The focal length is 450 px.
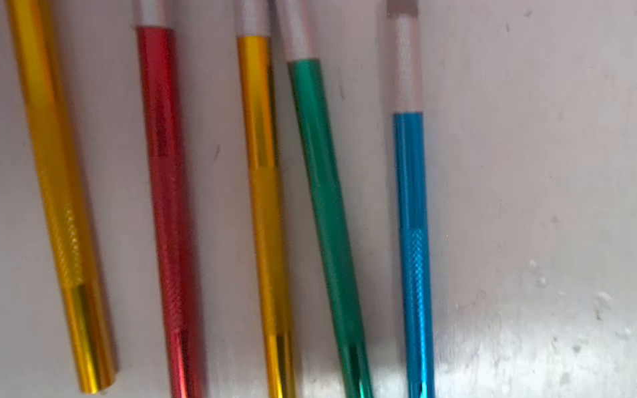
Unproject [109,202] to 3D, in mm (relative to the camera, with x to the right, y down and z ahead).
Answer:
(-48, 1, 124)

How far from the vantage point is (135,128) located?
0.396 ft

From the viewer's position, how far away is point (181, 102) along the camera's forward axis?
11.8 cm

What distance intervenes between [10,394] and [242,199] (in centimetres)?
7.7

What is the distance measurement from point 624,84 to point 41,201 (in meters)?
0.14

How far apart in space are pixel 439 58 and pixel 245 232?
64mm

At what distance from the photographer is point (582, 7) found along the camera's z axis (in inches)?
3.94

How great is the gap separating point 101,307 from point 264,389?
4.4 centimetres

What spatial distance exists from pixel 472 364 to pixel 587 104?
0.07 m

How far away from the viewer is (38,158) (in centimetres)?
12.0

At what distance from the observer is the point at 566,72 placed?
103 millimetres

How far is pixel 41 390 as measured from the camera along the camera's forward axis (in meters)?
0.14

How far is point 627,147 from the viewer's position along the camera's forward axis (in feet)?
0.34

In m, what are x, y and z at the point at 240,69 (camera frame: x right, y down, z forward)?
(-0.016, -0.028, 0.111)

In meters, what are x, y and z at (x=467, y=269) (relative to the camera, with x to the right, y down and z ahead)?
(0.040, 0.018, 0.114)

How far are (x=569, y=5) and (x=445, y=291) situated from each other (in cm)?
7.5

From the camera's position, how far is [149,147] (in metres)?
0.12

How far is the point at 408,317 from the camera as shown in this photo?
114mm
